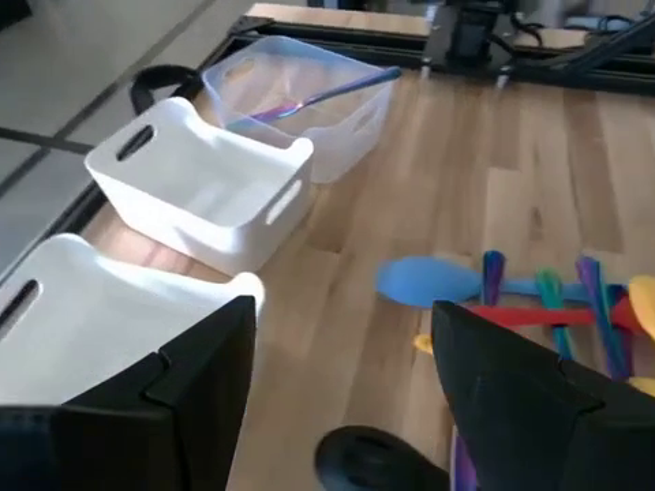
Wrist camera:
> How far must the jaws travel forward to reach the level of the yellow utensil at (x=654, y=292), in centimetres? Tell me briefly.
About 22.3 cm, forward only.
> Say whether the yellow utensil at (x=654, y=292) is left of the gripper. Yes or no?
no
